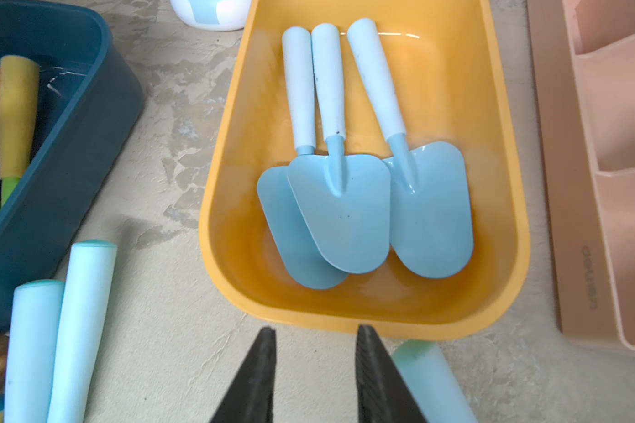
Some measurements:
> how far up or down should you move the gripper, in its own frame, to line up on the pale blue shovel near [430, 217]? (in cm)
2.2 cm down
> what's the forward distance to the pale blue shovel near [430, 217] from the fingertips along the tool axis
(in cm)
approximately 10.3 cm
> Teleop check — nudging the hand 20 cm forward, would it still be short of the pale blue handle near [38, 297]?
no
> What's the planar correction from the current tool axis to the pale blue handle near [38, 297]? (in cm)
17.6 cm left, 6.2 cm down
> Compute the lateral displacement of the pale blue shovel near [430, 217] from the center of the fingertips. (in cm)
7.3 cm right
